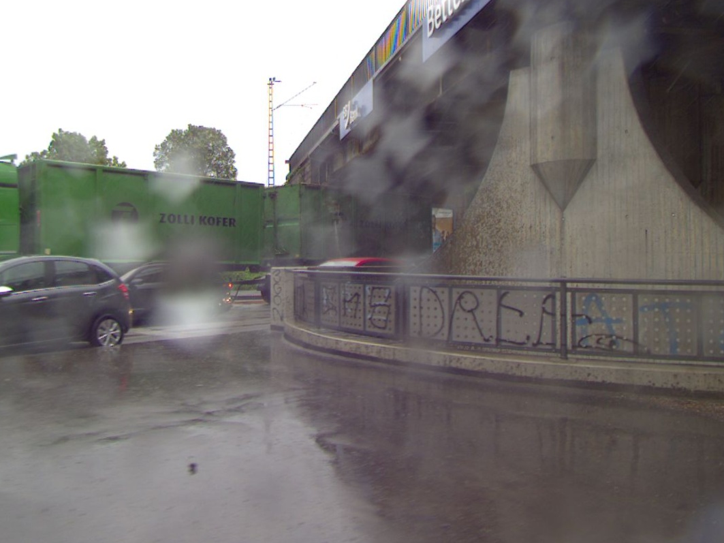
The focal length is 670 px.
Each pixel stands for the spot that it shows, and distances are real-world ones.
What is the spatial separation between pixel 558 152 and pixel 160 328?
7.74 metres

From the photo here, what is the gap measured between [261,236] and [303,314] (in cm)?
1127

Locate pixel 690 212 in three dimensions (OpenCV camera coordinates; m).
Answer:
(4.37, -0.79, 9.65)

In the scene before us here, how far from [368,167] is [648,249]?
24.5 metres

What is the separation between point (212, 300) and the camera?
16136mm

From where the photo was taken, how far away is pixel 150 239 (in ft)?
58.0

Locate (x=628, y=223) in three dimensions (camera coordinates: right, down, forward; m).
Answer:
(3.77, -0.67, 10.17)

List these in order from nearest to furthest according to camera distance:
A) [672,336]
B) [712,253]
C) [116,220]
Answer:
[672,336]
[712,253]
[116,220]

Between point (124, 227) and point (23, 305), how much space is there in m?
8.11

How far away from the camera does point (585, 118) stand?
34.3ft

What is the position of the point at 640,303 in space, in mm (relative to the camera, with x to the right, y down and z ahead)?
(2650, 288, 6901)

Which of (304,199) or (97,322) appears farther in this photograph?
(304,199)

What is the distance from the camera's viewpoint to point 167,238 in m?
18.1

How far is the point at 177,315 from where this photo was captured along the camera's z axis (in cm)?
1574

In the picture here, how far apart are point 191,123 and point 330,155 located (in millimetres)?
42230

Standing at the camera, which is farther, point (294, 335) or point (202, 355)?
point (202, 355)

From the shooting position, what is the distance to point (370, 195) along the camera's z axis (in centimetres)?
2436

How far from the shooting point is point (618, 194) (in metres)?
10.2

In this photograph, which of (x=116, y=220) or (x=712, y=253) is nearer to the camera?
(x=712, y=253)

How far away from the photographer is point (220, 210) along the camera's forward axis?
19.4 metres

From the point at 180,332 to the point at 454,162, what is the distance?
2314cm

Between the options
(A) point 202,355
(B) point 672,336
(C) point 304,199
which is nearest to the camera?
(B) point 672,336

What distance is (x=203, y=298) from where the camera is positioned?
1595 cm
